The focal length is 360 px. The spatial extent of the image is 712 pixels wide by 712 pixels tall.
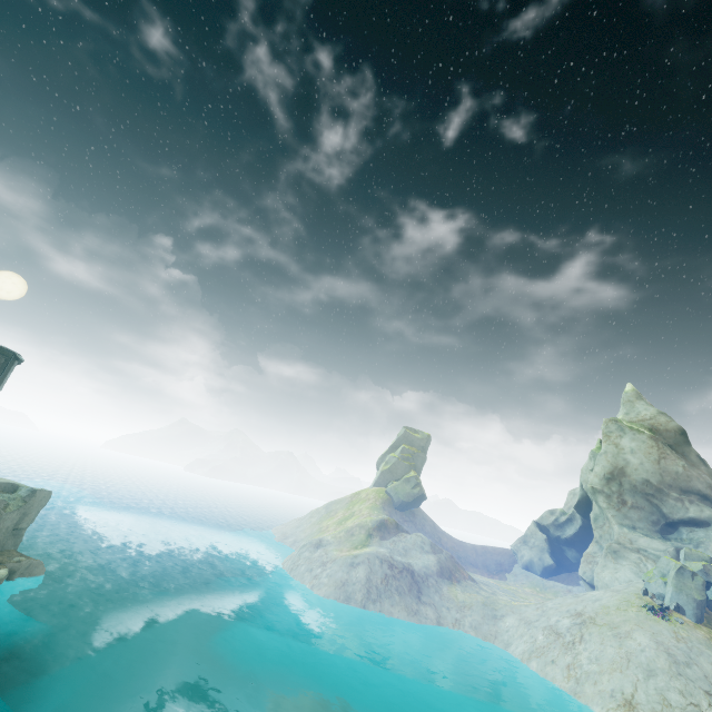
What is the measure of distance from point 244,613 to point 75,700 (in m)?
14.6

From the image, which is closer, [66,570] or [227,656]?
[227,656]

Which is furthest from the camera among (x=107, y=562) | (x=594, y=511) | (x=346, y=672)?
(x=107, y=562)

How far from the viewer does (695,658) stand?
85.3 feet

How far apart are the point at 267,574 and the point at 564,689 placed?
118 feet

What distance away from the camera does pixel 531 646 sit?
31.4m

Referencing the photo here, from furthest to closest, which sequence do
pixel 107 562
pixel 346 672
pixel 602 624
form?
pixel 107 562
pixel 602 624
pixel 346 672

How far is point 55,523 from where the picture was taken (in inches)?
2586

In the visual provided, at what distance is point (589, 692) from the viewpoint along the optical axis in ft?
84.5

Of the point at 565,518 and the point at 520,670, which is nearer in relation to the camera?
the point at 520,670

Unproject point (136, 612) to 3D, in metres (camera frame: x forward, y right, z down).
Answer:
(36.53, -22.55, 26.31)

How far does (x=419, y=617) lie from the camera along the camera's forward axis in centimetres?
3544

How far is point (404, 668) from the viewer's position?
29031 millimetres

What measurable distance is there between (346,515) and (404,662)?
33555 mm

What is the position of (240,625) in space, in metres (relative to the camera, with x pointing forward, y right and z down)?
(33.50, -10.84, 25.39)

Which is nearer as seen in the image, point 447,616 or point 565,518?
point 447,616

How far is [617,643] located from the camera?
28.0 m

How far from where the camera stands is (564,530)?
2341 inches

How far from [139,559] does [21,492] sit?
124 feet

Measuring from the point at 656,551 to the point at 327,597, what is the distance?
34.5 meters

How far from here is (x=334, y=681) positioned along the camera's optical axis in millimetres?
27953

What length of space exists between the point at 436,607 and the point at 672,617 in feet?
65.8

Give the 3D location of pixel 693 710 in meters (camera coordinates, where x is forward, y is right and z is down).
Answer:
(23.14, 21.95, 23.03)
